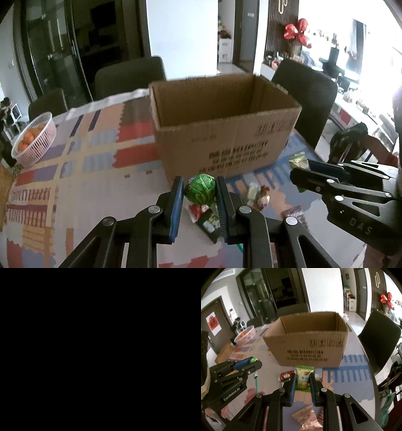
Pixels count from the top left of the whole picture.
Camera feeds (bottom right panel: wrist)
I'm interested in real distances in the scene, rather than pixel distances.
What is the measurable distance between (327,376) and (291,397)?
200mm

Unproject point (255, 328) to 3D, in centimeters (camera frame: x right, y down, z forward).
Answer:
(-57.1, -31.9, 77.7)

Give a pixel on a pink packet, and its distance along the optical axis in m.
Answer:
(307, 418), 0.138 m

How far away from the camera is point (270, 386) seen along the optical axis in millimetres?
253

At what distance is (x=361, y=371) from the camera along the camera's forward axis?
21.6 centimetres

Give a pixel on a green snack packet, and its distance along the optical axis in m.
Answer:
(303,377), 0.113 m

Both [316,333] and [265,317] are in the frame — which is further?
[265,317]

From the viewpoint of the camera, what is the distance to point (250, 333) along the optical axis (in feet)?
1.842

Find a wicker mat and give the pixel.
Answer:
[224, 353]

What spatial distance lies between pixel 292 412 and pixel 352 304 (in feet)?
12.145

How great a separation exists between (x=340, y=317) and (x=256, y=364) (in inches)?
9.97

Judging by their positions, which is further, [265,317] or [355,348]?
[265,317]

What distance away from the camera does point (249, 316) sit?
148.0 cm

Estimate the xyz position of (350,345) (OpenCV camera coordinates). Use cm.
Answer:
(22.5, -4.2, 30.9)

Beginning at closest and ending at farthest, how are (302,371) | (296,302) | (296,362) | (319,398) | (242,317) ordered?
(319,398) < (302,371) < (296,362) < (296,302) < (242,317)

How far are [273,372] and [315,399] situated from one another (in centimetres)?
27.0

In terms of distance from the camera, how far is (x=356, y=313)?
2309 millimetres

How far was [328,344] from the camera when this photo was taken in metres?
0.175

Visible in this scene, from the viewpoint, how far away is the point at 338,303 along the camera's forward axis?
0.987m

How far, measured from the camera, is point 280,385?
0.821 ft

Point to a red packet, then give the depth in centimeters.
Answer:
(286, 375), 25.3 centimeters
